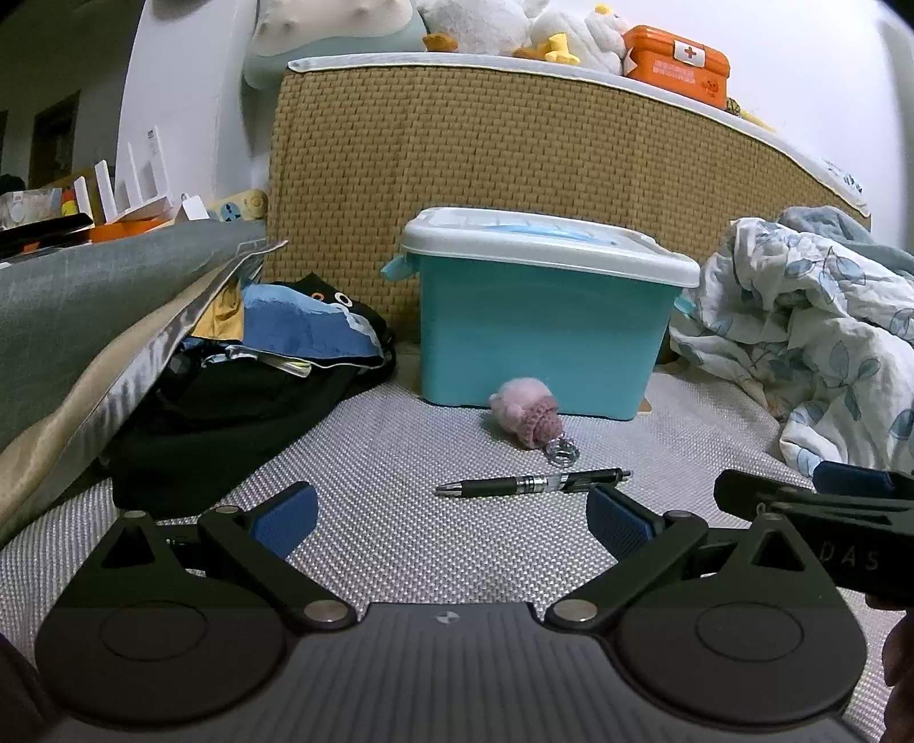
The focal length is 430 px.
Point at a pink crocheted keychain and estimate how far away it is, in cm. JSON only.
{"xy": [526, 415], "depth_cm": 32.5}
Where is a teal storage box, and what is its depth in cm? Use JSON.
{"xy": [537, 338], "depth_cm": 36.0}
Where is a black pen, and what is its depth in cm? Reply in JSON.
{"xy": [534, 485], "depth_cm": 27.8}
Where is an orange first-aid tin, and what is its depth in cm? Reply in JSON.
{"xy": [676, 62], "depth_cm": 49.0}
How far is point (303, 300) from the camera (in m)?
0.447
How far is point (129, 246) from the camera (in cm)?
28.2
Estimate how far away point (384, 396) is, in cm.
41.3
